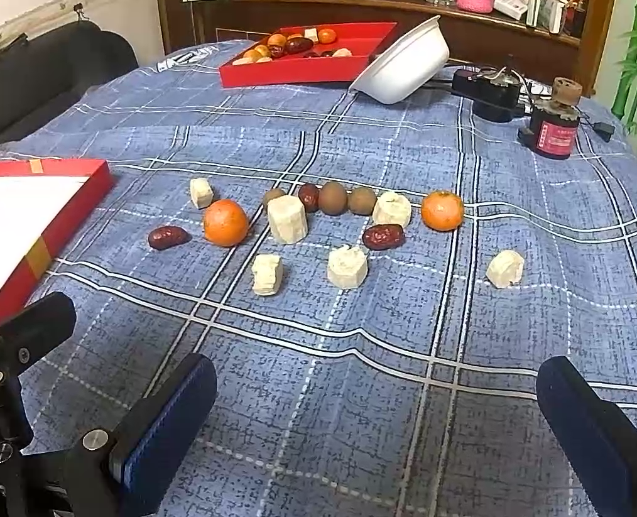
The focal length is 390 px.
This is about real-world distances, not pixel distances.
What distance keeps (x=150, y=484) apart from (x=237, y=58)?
24.47 inches

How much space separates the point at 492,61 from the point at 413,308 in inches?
27.31

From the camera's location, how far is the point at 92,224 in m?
0.319

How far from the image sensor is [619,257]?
23.6cm

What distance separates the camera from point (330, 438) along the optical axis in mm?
177

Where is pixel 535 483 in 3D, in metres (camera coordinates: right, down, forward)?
(0.102, 0.113, 0.144)

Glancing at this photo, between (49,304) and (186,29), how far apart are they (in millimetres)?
1615

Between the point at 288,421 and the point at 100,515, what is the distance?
14.6cm

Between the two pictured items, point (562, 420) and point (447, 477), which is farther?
point (447, 477)

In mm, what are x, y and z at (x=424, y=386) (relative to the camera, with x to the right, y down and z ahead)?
(56, 70, 196)

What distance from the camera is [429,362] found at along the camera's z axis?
20.7 cm

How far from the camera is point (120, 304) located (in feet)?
0.819

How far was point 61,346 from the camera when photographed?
8.80 inches

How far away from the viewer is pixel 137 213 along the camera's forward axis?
0.323m

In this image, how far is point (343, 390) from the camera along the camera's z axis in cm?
19.7

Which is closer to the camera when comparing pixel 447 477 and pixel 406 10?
pixel 447 477

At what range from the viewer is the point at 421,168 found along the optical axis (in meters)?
0.345

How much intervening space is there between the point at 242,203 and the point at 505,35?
66.7 cm

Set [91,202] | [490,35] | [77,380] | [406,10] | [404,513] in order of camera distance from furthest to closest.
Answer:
[406,10]
[490,35]
[91,202]
[77,380]
[404,513]

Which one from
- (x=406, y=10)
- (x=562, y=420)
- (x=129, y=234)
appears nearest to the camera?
(x=562, y=420)

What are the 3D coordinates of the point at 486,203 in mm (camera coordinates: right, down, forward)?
(140, -46, 301)

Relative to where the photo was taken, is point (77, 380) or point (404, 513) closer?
point (404, 513)

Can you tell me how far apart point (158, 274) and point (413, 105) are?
374mm
